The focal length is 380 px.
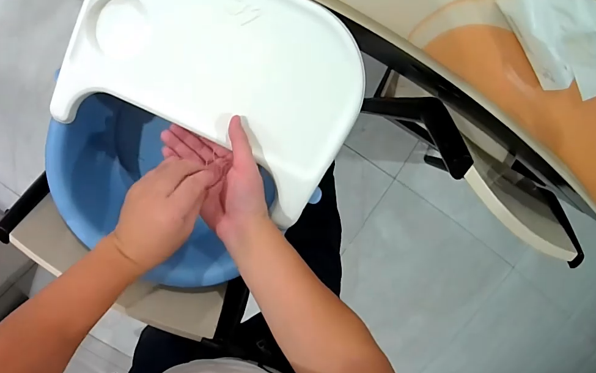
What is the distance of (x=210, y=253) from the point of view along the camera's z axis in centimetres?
51.5

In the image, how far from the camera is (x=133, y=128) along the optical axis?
22.32 inches

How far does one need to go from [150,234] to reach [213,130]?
0.147 m

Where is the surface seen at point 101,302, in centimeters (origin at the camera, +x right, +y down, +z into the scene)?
(-19.7, 12.4, 33.9)

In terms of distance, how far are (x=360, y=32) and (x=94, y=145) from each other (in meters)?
0.451

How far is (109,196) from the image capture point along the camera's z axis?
0.531 metres

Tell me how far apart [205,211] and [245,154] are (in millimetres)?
88

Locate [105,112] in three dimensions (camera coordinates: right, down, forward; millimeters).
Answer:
(-297, -117, 524)

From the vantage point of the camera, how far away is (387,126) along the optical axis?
1.206 m

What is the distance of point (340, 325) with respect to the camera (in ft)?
1.258

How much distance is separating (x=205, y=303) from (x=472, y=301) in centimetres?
131.7

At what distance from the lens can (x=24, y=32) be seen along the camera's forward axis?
0.930 metres

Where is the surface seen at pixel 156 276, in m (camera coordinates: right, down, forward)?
(-0.203, 0.135, 0.514)

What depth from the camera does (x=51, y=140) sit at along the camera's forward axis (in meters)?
0.428

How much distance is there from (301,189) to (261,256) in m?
0.100

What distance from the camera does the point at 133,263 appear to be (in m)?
0.362

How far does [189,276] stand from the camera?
0.511 meters
